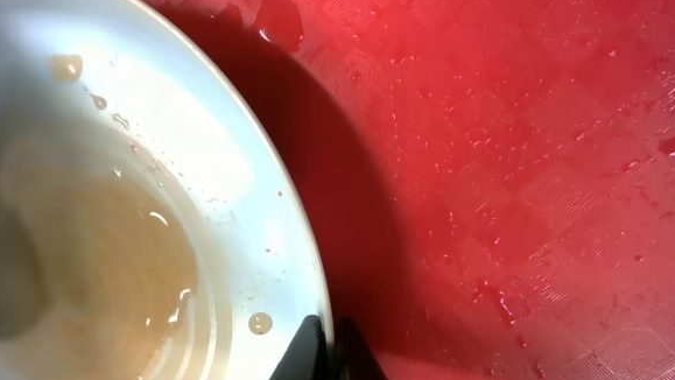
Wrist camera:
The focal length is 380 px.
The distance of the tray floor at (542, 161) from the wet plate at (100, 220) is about 120 millimetres.
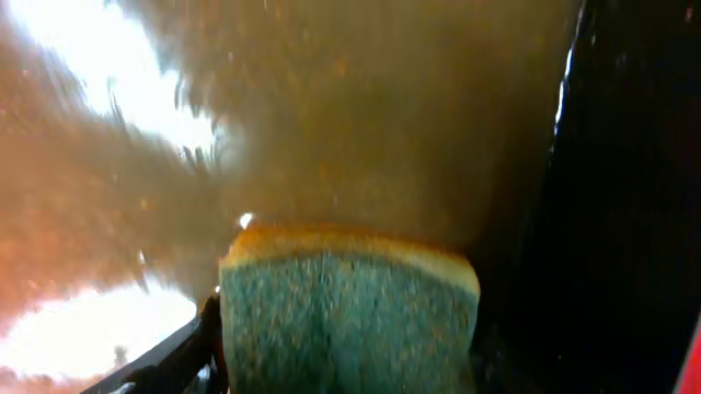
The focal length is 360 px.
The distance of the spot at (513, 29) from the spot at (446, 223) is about 51 millimetres.
